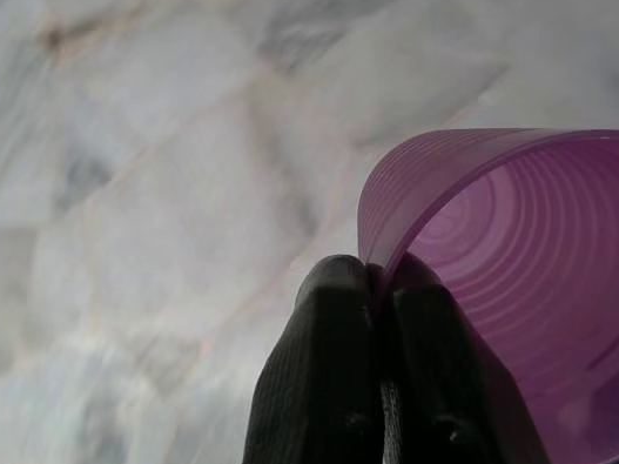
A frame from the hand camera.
Does pixel <140, 192> fall at a range of less than 100 cm from the camera? yes
please estimate depth for pixel <18, 297>
I need it in cm. about 84.0 cm
What's the camera depth reading for pixel <270, 32>, in cm? about 80.7 cm
how far away is pixel <18, 392> from the camera in this shot
I need it in cm. about 82.5 cm
Depth to pixel <59, 62>, please. I need it in cm. about 85.8 cm
the depth at pixel <215, 233>, in cm? about 77.9 cm
